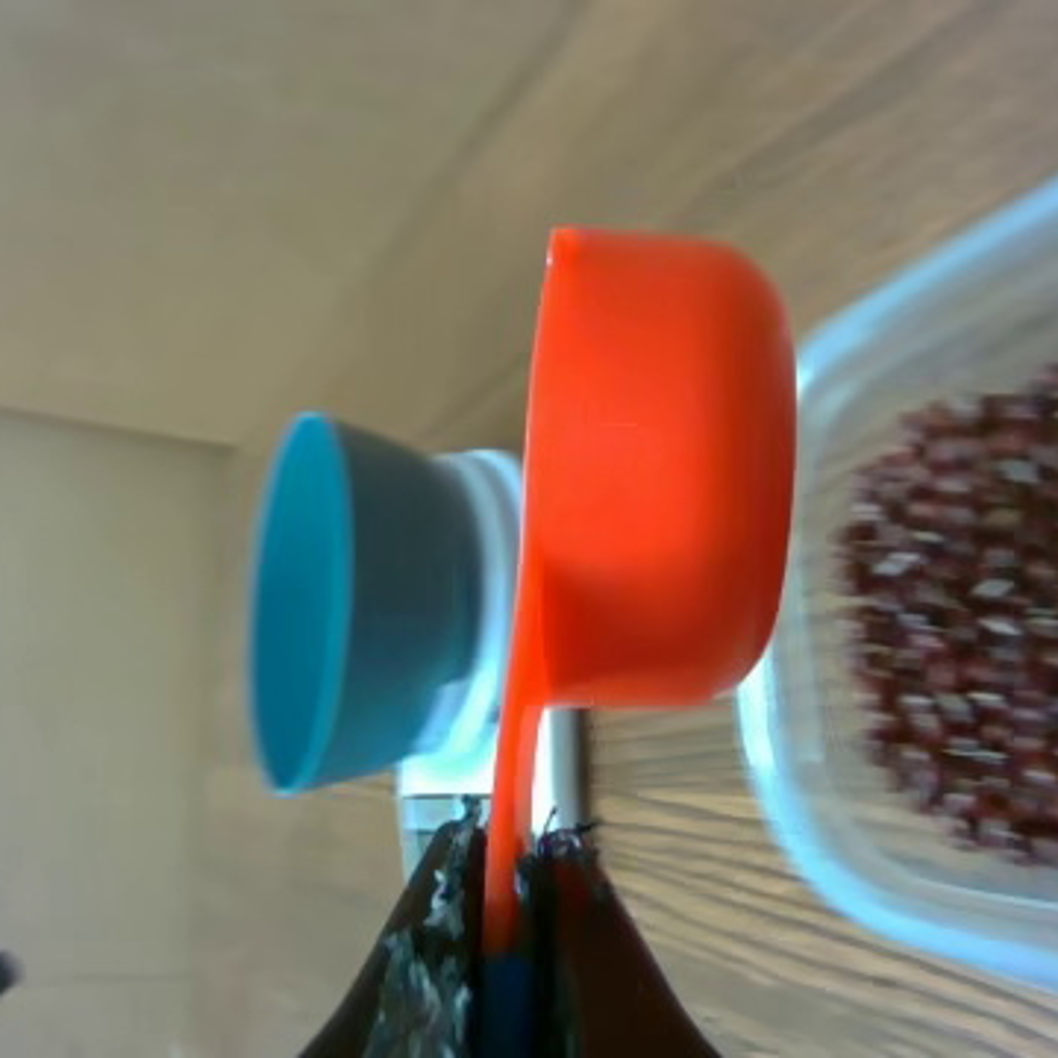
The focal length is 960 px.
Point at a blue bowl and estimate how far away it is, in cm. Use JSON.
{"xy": [362, 603], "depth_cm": 35.1}
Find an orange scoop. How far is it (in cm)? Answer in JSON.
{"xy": [665, 407], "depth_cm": 9.6}
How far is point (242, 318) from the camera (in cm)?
81.8
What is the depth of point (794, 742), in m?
0.19
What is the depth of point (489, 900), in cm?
7.5
